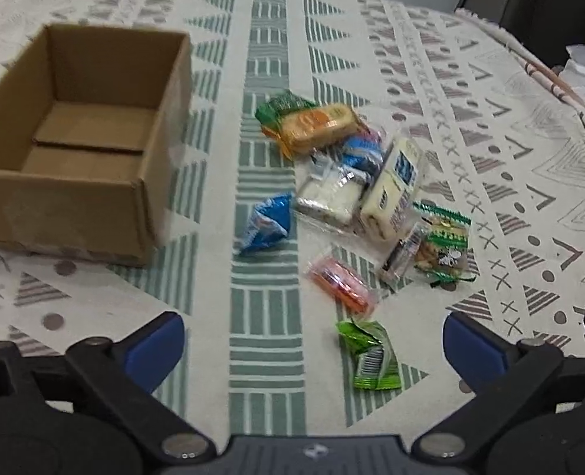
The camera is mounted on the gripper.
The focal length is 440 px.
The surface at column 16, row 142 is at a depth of 326 millimeters.
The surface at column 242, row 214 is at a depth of 368 millimeters.
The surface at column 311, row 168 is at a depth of 409 millimeters.
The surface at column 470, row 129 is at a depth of 503 millimeters.
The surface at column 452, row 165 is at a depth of 464 millimeters.
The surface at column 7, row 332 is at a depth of 269 millimeters.
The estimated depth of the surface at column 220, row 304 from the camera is 318 millimeters.
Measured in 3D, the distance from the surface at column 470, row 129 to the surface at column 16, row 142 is 503 millimeters.
